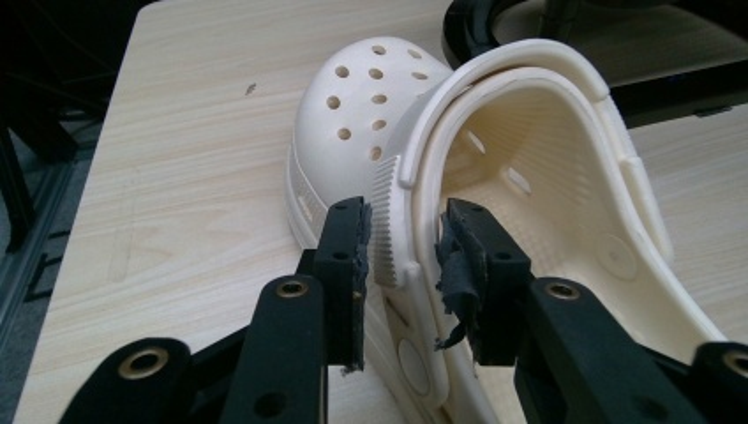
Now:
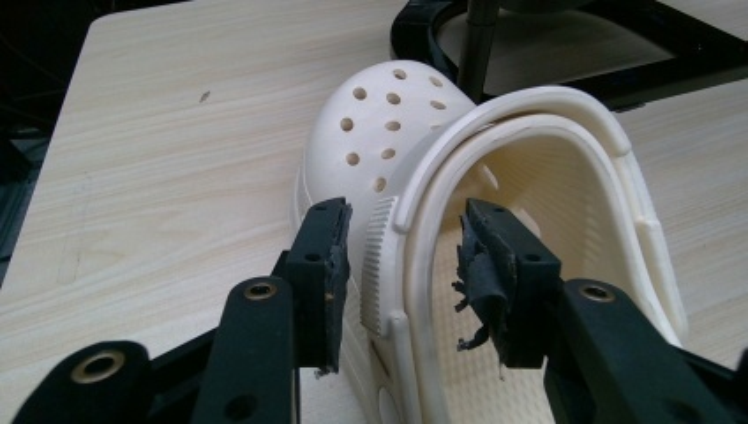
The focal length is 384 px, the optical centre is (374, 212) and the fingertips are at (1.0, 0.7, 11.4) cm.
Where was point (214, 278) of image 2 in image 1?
[260, 282]
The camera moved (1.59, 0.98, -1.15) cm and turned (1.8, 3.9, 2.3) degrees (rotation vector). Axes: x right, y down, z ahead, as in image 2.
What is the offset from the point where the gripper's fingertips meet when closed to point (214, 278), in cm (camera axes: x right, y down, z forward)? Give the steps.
Match in image 1: (260, 282)
Lens distortion: small
Without the rotation = (260, 282) rotated by (-1.8, -3.9, -2.3) degrees = (233, 301)
Shift in y = 301 - 278 = 23 px
Pixels from centre = 301 - 212 = 89 px
Depth = (focal length * move down - pixels from centre * move ahead) / shift = (384 * 0.98 - 89 * (-1.15)) / 23 = (376.32 - (-102.35)) / 23 = 478.67 / 23 = 20.8 cm
Right of the camera = (x - centre x) * depth / focal length = (214 - 374) * 20.8 / 384 = -8.7 cm
Down from the camera = (y - centre y) * depth / focal length = (278 - 212) * 20.8 / 384 = 3.6 cm
Offset = (right, down, depth) - fingertips = (-8.7, 3.6, 20.8) - (1.0, 0.7, 11.4) = (-9.7, 2.9, 9.4) cm
Between the fingers? no
